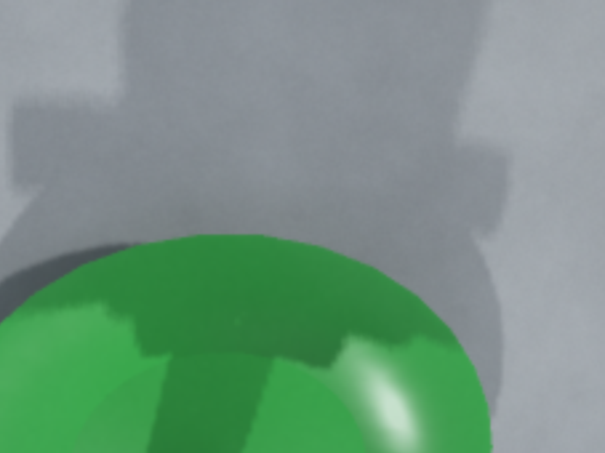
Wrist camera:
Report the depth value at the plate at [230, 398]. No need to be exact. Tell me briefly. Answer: 145 mm from the camera.
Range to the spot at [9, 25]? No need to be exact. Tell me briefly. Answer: Close to 120 mm.
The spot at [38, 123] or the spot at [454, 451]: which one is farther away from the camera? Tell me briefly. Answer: That would be the spot at [454, 451].
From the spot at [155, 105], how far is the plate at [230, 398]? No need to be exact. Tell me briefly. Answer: roughly 71 mm
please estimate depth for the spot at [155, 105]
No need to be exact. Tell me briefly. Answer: The camera is 130 mm from the spot at [155, 105].
